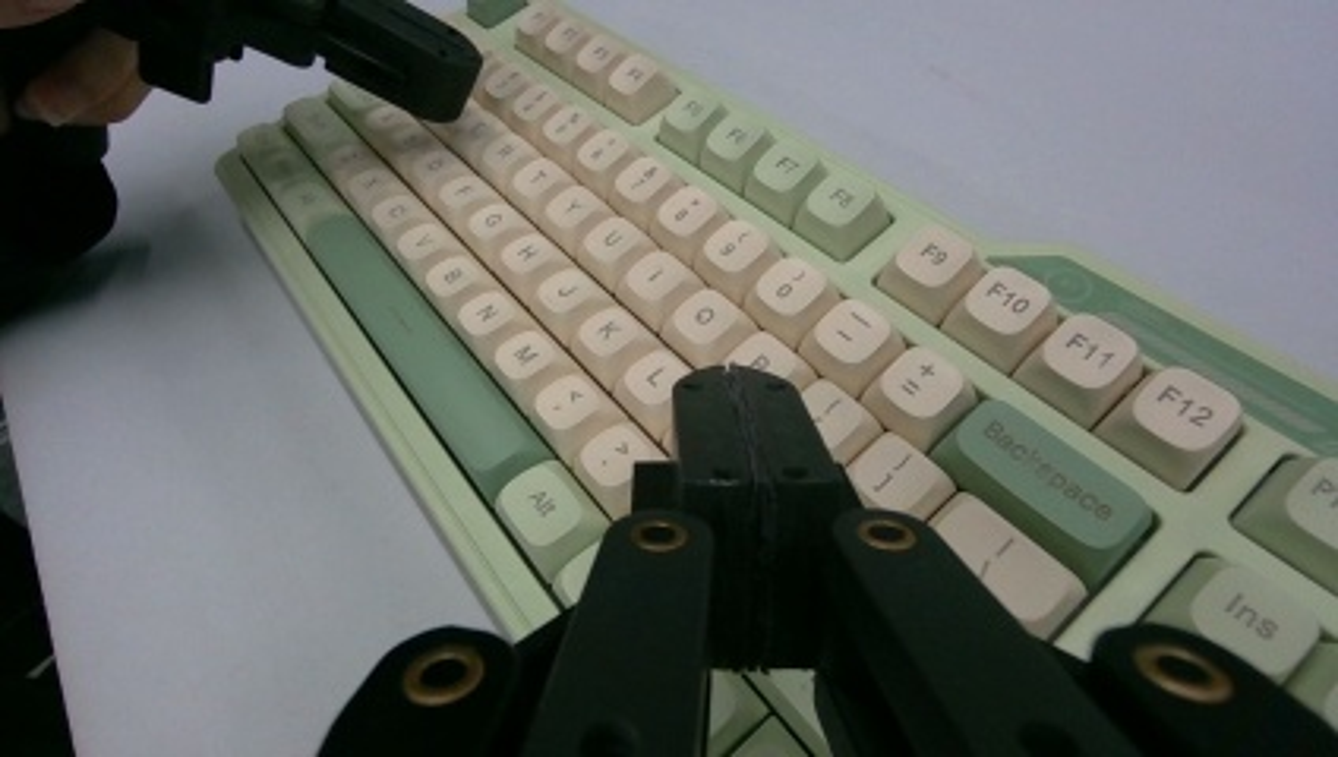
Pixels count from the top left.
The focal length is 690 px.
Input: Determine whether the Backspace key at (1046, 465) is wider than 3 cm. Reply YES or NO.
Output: NO
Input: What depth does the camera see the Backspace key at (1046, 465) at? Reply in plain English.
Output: Measured from the camera, the Backspace key at (1046, 465) is 12.6 cm away.
